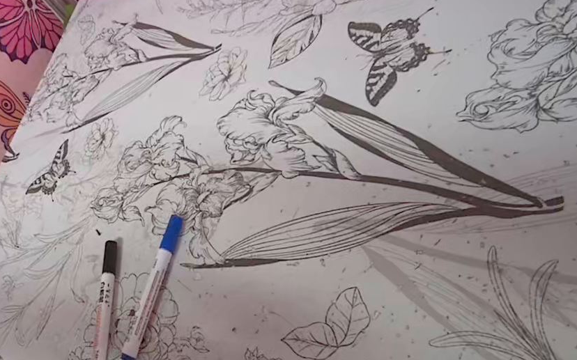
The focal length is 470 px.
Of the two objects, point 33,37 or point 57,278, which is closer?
point 57,278

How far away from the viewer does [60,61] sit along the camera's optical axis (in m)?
0.684

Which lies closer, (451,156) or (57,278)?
(451,156)

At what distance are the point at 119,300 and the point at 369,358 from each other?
23.2cm

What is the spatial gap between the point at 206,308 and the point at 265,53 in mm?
259

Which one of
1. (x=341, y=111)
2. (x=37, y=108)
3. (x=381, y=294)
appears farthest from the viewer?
(x=37, y=108)

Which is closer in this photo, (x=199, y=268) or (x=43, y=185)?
(x=199, y=268)

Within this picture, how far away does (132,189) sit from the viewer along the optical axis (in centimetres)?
50.4

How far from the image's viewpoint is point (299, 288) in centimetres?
39.1

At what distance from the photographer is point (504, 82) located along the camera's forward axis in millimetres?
418

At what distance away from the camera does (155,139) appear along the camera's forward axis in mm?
525

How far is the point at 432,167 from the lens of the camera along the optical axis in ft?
1.323

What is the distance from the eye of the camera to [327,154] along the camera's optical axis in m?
0.439

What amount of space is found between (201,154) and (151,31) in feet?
0.757

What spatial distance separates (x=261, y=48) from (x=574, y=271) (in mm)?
320

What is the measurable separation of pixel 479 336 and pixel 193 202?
24.8cm

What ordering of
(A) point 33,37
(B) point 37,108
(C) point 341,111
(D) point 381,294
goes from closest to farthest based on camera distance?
(D) point 381,294
(C) point 341,111
(B) point 37,108
(A) point 33,37

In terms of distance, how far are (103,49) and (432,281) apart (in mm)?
519

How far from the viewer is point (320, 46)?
1.634 ft

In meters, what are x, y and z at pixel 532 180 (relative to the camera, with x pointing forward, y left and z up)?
(0.378, -0.148, -0.001)

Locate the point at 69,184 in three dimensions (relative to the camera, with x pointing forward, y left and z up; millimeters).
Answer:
(546, 272, -5)

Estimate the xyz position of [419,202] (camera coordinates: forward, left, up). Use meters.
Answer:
(0.394, -0.087, -0.017)

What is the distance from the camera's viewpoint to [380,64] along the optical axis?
0.464m
